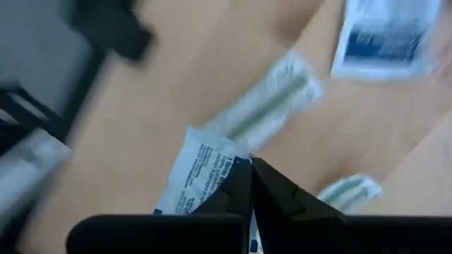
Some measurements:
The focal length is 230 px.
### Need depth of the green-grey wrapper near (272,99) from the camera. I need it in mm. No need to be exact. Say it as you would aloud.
One hundred thirty-seven millimetres.

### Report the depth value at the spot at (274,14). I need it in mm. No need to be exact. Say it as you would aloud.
One hundred twenty-eight millimetres.

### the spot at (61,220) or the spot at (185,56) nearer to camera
The spot at (185,56).

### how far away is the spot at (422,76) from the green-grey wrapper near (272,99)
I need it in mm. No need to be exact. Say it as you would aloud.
Eighty-two millimetres.

